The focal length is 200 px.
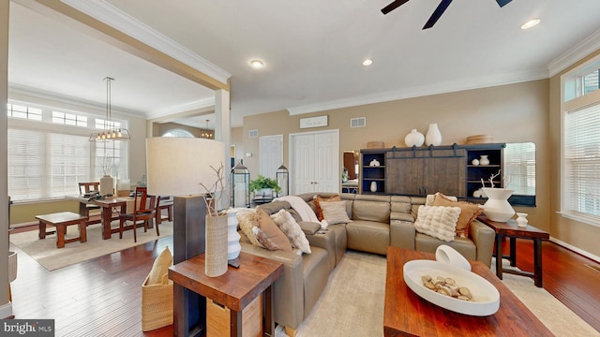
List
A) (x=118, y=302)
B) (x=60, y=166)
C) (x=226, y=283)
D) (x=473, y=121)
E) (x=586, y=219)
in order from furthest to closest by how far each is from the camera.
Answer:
(x=60, y=166)
(x=473, y=121)
(x=586, y=219)
(x=118, y=302)
(x=226, y=283)

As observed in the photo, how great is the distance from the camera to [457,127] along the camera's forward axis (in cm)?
403

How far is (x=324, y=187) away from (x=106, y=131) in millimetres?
5974

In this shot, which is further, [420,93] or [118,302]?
[420,93]

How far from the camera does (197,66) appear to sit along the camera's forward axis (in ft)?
10.1

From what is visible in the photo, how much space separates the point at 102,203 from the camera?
351cm

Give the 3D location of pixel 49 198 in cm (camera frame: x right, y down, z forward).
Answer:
(-568, 69, 457)

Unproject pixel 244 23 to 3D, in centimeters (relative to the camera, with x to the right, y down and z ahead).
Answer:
(-65, -168, 235)

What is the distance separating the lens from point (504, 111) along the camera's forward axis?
12.2 ft

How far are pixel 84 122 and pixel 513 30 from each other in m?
8.59

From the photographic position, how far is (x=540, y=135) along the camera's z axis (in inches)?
139

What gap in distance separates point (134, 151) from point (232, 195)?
413 centimetres

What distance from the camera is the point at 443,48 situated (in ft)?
9.39

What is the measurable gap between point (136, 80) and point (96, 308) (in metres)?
3.89

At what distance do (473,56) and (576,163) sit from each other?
2236 millimetres

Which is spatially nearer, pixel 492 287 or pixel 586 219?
pixel 492 287

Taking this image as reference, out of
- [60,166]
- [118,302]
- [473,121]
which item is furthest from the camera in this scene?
[60,166]

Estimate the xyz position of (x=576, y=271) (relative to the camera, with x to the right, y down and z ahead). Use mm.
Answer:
(3391, 1261, 2479)

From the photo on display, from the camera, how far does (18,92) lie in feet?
13.5

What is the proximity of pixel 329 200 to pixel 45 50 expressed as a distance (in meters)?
4.74

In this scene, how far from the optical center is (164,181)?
3.67 ft

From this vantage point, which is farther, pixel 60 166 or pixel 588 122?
pixel 60 166

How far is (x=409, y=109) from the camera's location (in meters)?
4.40
